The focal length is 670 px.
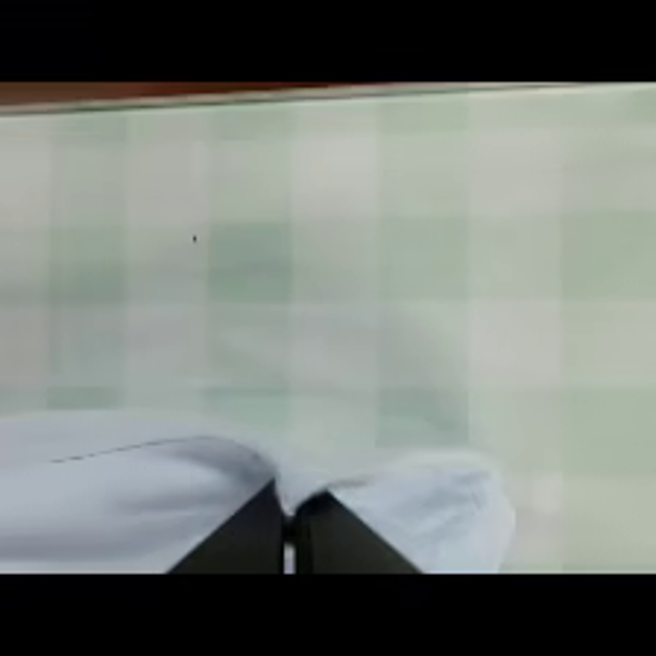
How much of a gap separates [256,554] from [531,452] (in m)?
0.199

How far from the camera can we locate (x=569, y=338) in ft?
0.976

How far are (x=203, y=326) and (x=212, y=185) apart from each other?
0.226 feet

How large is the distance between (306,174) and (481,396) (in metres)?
0.133

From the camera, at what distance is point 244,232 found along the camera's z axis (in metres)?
0.322

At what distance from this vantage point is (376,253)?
31.2cm

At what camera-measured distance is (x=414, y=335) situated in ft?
1.010

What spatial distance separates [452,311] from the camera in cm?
30.5

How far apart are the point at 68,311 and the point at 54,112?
0.335ft

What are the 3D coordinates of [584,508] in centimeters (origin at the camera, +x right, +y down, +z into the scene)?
(13.2, 6.3, 29.7)

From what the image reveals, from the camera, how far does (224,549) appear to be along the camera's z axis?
141 millimetres

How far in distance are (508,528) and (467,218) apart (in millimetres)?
142

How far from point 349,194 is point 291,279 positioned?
49mm

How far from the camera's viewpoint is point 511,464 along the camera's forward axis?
0.994 ft

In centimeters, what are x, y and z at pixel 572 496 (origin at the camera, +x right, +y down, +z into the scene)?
(12.7, 5.8, 29.8)

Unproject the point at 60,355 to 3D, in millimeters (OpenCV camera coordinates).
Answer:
(-112, -4, 334)

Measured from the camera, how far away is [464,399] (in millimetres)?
307

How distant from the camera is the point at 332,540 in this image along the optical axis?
147 millimetres
